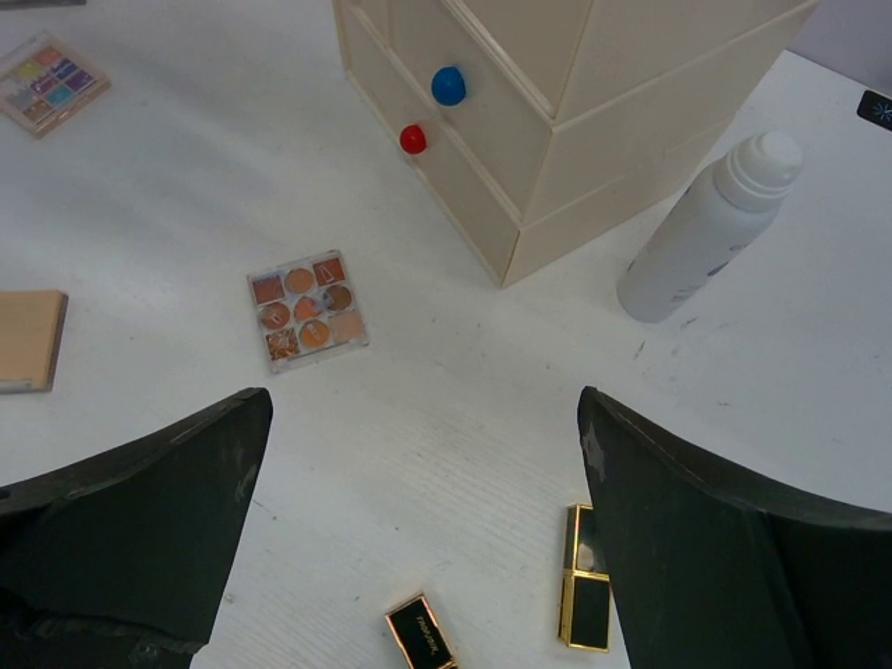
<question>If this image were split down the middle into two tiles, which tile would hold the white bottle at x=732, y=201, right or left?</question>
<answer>right</answer>
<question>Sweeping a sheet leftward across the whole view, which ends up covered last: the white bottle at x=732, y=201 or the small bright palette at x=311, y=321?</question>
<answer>the small bright palette</answer>
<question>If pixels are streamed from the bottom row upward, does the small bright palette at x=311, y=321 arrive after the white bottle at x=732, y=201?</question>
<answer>no</answer>
